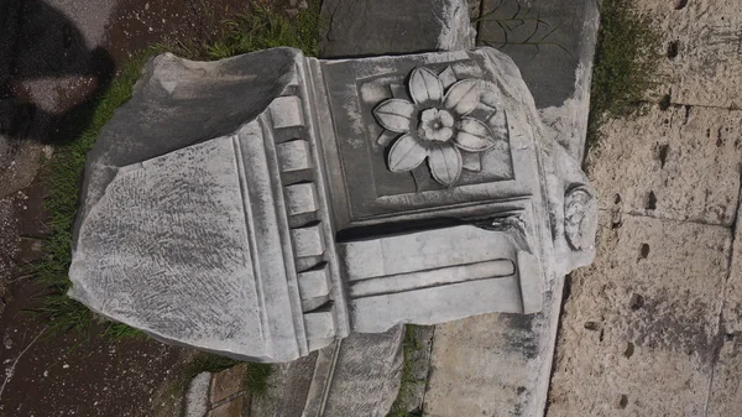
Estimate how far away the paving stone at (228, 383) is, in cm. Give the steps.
Opposite edges: (246, 365), (211, 403)
Real size ≈ 23.5 cm
Size in the image = √((246 - 211)² + (403 - 365)²) = 52 px
Focal length ≈ 690 px
Distance = focal length · real size / size in the image = 690 · 23.5 / 52 = 311.8 cm
